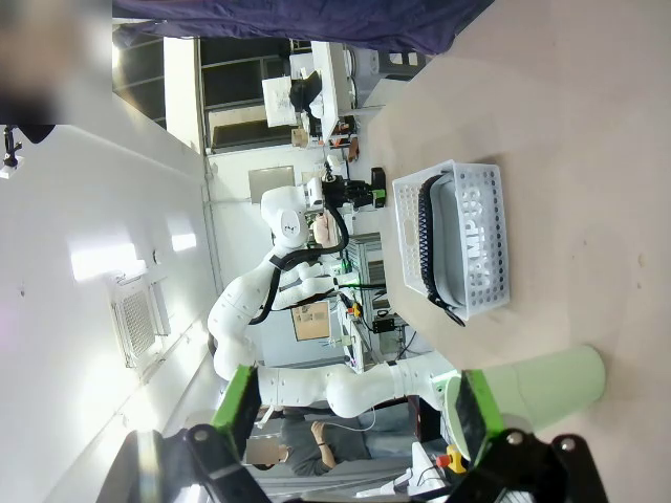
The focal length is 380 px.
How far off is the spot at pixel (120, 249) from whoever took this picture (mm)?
2786

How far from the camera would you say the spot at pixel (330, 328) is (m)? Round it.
3.31

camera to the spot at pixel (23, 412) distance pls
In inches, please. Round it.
52

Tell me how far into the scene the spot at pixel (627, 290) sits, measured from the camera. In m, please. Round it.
0.27

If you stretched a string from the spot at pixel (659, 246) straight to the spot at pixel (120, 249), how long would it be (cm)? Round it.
328

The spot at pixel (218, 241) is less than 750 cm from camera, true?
Yes

